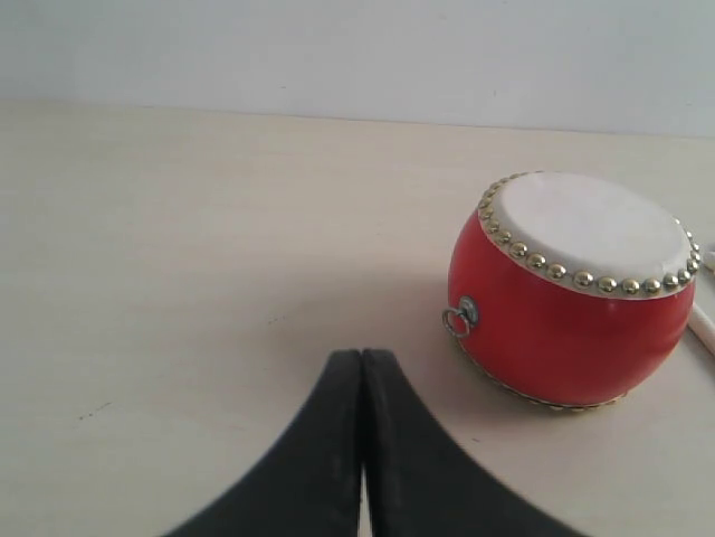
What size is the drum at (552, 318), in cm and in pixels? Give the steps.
Real size ≈ 14.5 cm
Opposite edges: (516, 393), (619, 185)
Size in the image = sqrt((619 - 516)^2 + (393 - 185)^2) = 232 px
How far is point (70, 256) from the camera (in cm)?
41.5
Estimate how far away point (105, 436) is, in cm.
29.6
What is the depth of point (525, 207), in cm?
31.8
